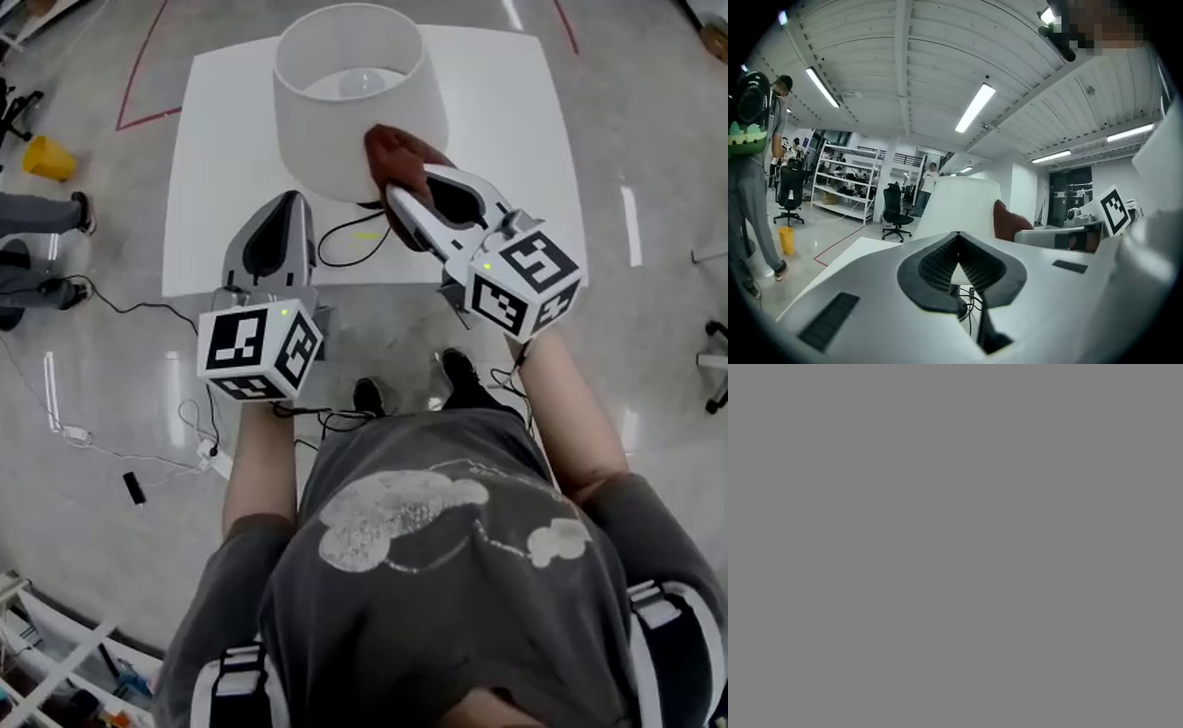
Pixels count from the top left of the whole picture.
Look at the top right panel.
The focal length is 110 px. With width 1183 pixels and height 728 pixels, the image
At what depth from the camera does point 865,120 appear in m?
2.446

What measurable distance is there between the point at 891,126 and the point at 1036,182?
5.209 metres

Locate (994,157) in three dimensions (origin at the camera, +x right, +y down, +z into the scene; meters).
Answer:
(1.483, -0.925, 3.957)

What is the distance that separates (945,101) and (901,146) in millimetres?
5040

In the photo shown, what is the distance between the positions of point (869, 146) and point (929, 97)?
5.316 m

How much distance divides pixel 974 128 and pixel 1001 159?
5.336 ft

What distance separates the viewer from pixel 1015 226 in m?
0.143

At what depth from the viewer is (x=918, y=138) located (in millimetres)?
3140

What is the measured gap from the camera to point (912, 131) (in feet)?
10.067

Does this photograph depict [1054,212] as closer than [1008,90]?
No

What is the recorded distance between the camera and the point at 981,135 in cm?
269.6

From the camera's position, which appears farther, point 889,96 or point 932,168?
point 932,168

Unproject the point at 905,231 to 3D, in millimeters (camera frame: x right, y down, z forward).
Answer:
(-1103, 1100, 2119)

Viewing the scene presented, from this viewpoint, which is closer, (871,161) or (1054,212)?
(1054,212)

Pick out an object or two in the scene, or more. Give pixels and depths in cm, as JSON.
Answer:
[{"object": "shade", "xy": [959, 207], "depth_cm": 17.3}, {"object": "cloth", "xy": [1010, 220], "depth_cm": 14.9}]

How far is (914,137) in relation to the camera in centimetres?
310.0

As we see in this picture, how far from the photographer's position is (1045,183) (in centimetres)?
348.5

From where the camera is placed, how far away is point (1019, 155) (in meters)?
3.203
